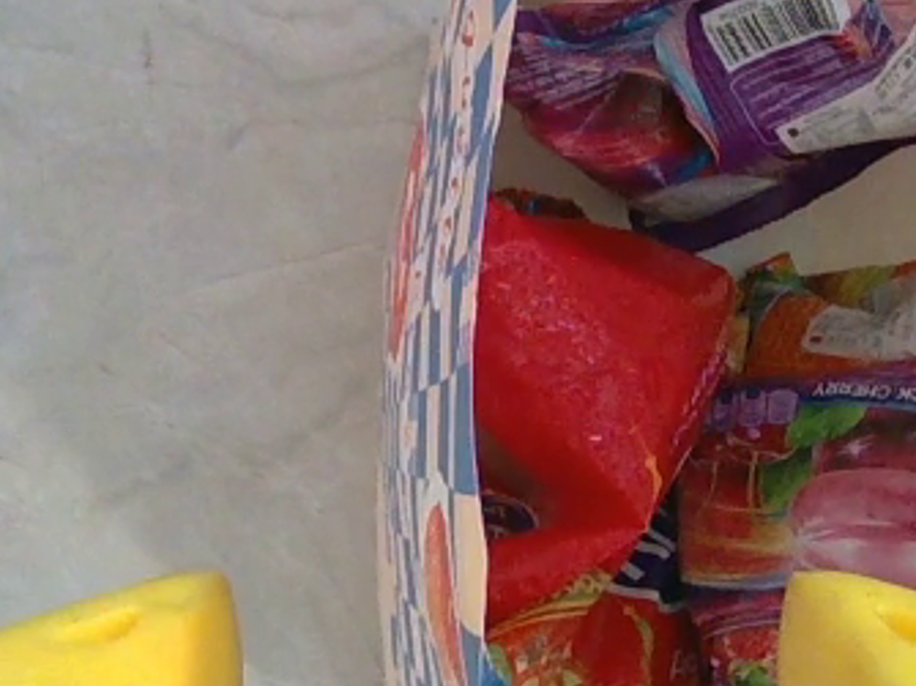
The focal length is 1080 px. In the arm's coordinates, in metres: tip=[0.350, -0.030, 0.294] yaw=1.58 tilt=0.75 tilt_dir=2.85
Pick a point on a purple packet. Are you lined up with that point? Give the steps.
Purple packet: at (750, 45)
Spot straight below the gripper: (282, 540)
Gap right in the picture ≈ 0.104 m
Gap up in the picture ≈ 0.126 m
Picture right, in the arm's axes = (cos(yaw), sin(yaw)) = (cos(1.58), sin(1.58)) = (-0.009, 1.000)
Picture up, in the arm's axes = (-sin(yaw), cos(yaw)) = (-1.000, -0.009)
Move = gap right * picture right + gap up * picture up = 0.104 * (-0.009, 1.000) + 0.126 * (-1.000, -0.009) = (-0.127, 0.103) m
New position = tip + move = (0.350, -0.030) + (-0.127, 0.103) = (0.223, 0.073) m
Length of the move = sqrt((-0.127)^2 + 0.103^2) = 0.164 m
Lined up (within 0.02 m)? 0.164 >= 0.02, so no
